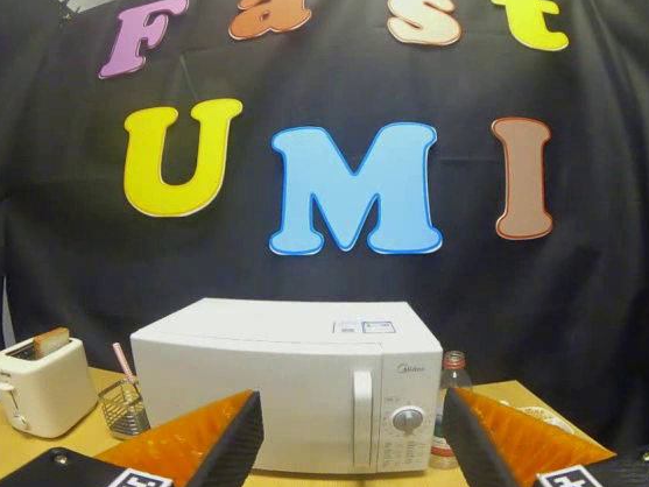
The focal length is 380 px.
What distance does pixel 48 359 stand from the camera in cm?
48.5

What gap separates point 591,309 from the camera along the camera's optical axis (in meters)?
0.684

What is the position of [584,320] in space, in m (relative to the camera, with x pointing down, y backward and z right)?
(0.199, -0.689, 0.571)

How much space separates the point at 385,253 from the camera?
0.765 m

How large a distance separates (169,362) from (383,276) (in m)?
0.469

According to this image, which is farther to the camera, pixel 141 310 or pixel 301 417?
pixel 141 310

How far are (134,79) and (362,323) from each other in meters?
0.927

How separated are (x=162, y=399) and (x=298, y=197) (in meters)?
0.518

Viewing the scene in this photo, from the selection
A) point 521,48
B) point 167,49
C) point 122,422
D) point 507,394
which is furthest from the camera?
point 167,49

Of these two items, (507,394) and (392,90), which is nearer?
(507,394)

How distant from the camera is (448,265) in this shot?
2.460ft

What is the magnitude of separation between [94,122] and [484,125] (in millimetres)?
988

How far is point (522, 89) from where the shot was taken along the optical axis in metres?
0.744

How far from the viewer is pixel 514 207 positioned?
732 millimetres

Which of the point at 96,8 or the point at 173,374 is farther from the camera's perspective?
the point at 96,8

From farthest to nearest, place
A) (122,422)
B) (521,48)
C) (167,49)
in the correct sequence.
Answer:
(167,49) > (521,48) > (122,422)

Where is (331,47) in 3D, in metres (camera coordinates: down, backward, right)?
(-0.543, -0.809, 0.007)

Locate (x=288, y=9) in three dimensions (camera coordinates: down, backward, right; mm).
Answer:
(-714, -839, -113)

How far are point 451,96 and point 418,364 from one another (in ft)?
2.205

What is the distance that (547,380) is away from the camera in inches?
28.15

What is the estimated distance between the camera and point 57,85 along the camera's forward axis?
34.57 inches

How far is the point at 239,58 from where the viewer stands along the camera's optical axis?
0.839 meters

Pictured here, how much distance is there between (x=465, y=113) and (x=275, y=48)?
0.496 metres
